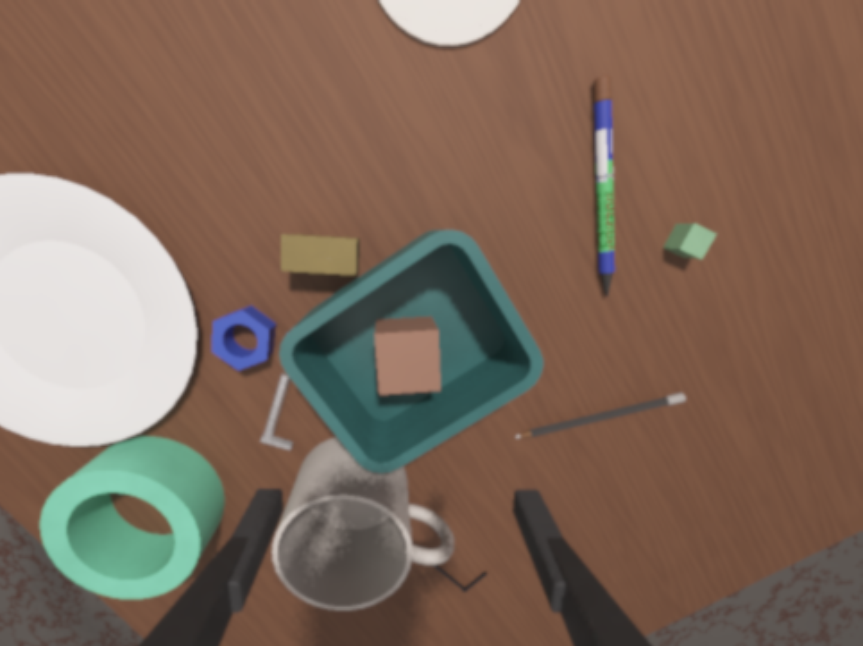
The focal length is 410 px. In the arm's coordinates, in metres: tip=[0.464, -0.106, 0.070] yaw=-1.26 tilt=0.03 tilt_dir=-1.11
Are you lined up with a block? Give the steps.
Block: at (407, 355)
Where the gripper would land: (393, 362)
Gap right in the picture ≈ 0.009 m
Gap up in the picture ≈ 0.005 m
Picture right, in the arm's axes = (cos(yaw), sin(yaw)) = (cos(-1.26), sin(-1.26)) = (0.306, -0.952)
Picture up, in the arm's axes = (-sin(yaw), cos(yaw)) = (0.952, 0.306)
Move = gap right × picture right + gap up × picture up = 0.009 × (0.306, -0.952) + 0.005 × (0.952, 0.306) = (0.008, -0.007) m
Goal = tip + move = (0.464, -0.106) + (0.008, -0.007) = (0.472, -0.113) m
Length of the move = √(0.008² + (-0.007)²) = 0.011 m
Lined up (within 0.02 m)? 0.011 < 0.02, so yes
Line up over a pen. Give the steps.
Pen: at (604, 178)
Where the gripper would land: (393, 362)
Gap right in the picture ≈ 0.144 m
Gap up in the picture ≈ 0.120 m
Picture right, in the arm's axes = (cos(yaw), sin(yaw)) = (cos(-1.26), sin(-1.26)) = (0.306, -0.952)
Picture up, in the arm's axes = (-sin(yaw), cos(yaw)) = (0.952, 0.306)
Move = gap right × picture right + gap up × picture up = 0.144 × (0.306, -0.952) + 0.120 × (0.952, 0.306) = (0.158, -0.100) m
Goal = tip + move = (0.464, -0.106) + (0.158, -0.100) = (0.622, -0.206) m
Length of the move = √(0.158² + (-0.100)²) = 0.187 m
Lined up already (within 0.02 m)? 0.187 ≥ 0.02, so no
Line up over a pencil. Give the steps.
Pencil: at (606, 416)
Where the gripper would land: (393, 362)
Gap right in the picture ≈ 0.172 m
Gap up in the picture ≈ -0.059 m
Picture right, in the arm's axes = (cos(yaw), sin(yaw)) = (cos(-1.26), sin(-1.26)) = (0.306, -0.952)
Picture up, in the arm's axes = (-sin(yaw), cos(yaw)) = (0.952, 0.306)
Move = gap right × picture right + gap up × picture up = 0.172 × (0.306, -0.952) + (-0.059) × (0.952, 0.306) = (-0.004, -0.182) m
Goal = tip + move = (0.464, -0.106) + (-0.004, -0.182) = (0.460, -0.288) m
Length of the move = √((-0.004)² + (-0.182)²) = 0.182 m
Lined up already (within 0.02 m)? 0.182 ≥ 0.02, so no
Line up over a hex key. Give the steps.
Hex key: at (274, 416)
Where the gripper would land: (393, 362)
Gap right in the picture ≈ -0.093 m
Gap up in the picture ≈ -0.057 m
Picture right, in the arm's axes = (cos(yaw), sin(yaw)) = (cos(-1.26), sin(-1.26)) = (0.306, -0.952)
Picture up, in the arm's axes = (-sin(yaw), cos(yaw)) = (0.952, 0.306)
Move = gap right × picture right + gap up × picture up = -0.093 × (0.306, -0.952) + (-0.057) × (0.952, 0.306) = (-0.083, 0.071) m
Goal = tip + move = (0.464, -0.106) + (-0.083, 0.071) = (0.381, -0.035) m
Length of the move = √((-0.083)² + 0.071²) = 0.109 m
Lined up already (within 0.02 m)? 0.109 ≥ 0.02, so no
